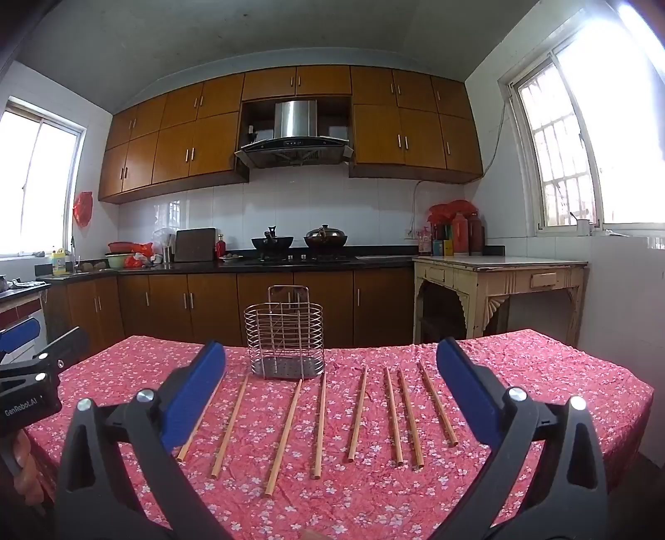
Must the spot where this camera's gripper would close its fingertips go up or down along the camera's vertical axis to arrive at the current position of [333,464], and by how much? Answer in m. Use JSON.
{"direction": "down", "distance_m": 0.187}

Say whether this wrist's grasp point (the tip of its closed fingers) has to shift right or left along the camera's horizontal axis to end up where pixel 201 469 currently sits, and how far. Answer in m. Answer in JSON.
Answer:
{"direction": "left", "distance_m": 0.151}

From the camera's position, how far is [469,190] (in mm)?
2057

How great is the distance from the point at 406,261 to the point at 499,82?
1.674m

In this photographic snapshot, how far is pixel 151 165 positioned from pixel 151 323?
1.335 m

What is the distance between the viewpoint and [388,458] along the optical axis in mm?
238

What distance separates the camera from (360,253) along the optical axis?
2.161m

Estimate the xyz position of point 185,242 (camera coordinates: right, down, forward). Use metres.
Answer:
(-1.324, -0.257, 2.040)

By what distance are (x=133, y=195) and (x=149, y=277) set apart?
3.239ft

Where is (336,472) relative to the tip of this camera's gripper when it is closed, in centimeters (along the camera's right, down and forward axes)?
(0.5, 18.9, 9.1)

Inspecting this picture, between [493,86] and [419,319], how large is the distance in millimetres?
1942

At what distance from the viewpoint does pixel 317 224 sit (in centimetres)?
214.1

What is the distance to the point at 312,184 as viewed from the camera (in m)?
2.115

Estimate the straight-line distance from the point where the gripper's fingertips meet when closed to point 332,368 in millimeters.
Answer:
404

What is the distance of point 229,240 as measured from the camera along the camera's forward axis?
6.961 ft

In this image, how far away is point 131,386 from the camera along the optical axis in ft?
1.098

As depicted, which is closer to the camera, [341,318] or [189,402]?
[189,402]

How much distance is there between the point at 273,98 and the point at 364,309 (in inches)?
70.05

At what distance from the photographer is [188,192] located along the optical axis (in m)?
2.079

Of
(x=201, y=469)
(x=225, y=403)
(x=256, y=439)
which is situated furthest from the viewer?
(x=225, y=403)

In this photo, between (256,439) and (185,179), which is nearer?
(256,439)

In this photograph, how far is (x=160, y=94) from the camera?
1.620m

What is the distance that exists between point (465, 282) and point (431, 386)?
2.086 ft

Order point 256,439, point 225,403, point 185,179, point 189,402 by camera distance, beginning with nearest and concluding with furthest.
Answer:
1. point 189,402
2. point 256,439
3. point 225,403
4. point 185,179

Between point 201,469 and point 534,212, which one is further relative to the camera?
point 534,212

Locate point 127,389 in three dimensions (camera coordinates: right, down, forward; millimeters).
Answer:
(-378, 220, 320)

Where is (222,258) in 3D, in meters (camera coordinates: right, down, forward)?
(-0.911, -0.108, 2.001)
